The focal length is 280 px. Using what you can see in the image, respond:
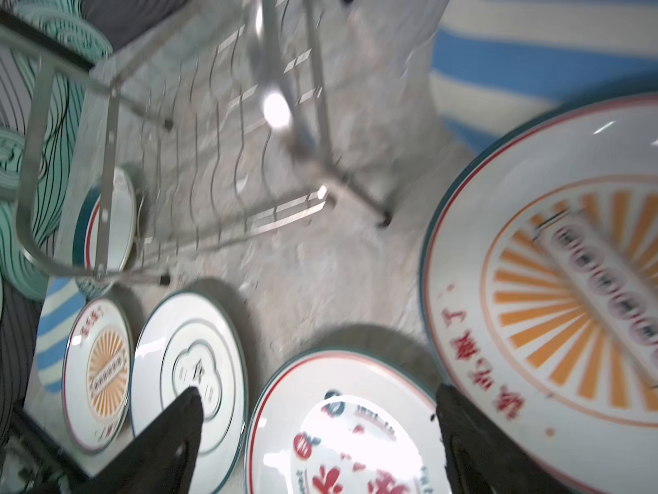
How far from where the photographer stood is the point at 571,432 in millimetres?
162

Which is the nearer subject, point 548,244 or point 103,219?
point 548,244

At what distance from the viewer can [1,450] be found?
0.555 meters

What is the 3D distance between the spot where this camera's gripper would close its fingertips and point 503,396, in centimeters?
14.2

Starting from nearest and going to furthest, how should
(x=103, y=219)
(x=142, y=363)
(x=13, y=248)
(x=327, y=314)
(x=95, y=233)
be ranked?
1. (x=327, y=314)
2. (x=103, y=219)
3. (x=142, y=363)
4. (x=95, y=233)
5. (x=13, y=248)

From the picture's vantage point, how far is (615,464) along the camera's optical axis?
151 millimetres

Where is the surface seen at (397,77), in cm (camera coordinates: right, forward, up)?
(6.1, 25.0, 14.2)

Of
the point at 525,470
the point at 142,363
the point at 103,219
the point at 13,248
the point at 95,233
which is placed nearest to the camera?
the point at 525,470

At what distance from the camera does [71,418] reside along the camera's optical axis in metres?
0.427

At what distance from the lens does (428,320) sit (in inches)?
7.50

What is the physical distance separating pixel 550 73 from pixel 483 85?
0.128ft

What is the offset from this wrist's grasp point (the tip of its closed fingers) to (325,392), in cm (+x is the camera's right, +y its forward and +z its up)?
(0.1, 14.7, -6.8)

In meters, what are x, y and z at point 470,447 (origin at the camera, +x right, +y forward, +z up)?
(0.037, 0.076, -0.050)

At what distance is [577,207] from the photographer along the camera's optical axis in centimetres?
17.1

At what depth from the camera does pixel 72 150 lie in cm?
64.2

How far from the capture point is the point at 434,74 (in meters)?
0.224

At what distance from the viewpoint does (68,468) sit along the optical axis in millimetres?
422

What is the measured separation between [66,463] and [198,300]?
389 millimetres

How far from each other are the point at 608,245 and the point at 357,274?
0.517ft

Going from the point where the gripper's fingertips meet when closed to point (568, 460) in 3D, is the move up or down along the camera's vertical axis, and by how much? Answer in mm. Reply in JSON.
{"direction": "down", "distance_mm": 60}

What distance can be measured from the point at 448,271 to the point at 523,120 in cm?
11.1

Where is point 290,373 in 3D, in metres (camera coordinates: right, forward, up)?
(-0.033, 0.241, -0.103)

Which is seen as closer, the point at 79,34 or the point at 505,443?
the point at 505,443

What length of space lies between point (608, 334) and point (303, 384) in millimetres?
207

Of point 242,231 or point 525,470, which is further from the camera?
point 242,231

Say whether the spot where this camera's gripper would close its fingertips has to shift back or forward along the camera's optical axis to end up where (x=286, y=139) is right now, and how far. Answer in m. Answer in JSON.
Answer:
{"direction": "forward", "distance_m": 0.042}

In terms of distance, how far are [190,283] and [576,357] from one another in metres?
0.371
